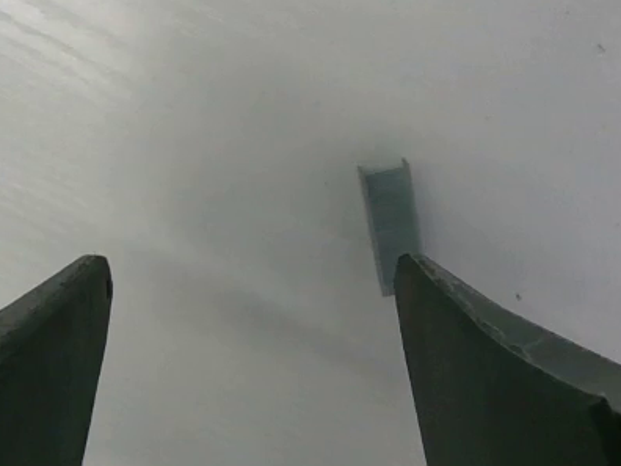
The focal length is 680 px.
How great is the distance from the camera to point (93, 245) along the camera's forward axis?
187 millimetres

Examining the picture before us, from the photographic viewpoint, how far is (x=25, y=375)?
0.309ft

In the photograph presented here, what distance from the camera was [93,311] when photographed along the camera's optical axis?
0.134 meters

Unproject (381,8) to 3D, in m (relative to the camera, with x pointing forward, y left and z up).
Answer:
(0.166, -0.017, 0.055)

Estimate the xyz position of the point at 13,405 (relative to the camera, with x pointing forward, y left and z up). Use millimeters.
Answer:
(90, 40, -23)

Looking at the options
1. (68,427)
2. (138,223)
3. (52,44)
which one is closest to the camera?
(68,427)

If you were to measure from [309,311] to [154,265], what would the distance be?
0.047m

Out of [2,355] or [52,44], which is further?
[52,44]

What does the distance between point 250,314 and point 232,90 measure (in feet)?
0.217

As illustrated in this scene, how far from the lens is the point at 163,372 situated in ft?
0.675

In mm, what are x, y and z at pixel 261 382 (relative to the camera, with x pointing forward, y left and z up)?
(209, 15, -45)

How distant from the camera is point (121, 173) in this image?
17.9 cm

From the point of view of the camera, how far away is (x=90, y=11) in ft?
0.530

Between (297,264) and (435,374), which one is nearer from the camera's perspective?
(435,374)

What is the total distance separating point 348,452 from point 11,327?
146 millimetres

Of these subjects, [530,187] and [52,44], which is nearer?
[52,44]

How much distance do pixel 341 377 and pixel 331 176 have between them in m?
0.064

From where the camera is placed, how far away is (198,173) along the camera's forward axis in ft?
0.592

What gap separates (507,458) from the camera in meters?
0.088

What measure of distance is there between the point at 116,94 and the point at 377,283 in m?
0.089

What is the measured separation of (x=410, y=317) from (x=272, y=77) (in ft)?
0.234

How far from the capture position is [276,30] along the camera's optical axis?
16.6cm

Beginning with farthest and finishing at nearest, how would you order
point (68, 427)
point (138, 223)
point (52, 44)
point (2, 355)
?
point (138, 223) > point (52, 44) > point (68, 427) > point (2, 355)
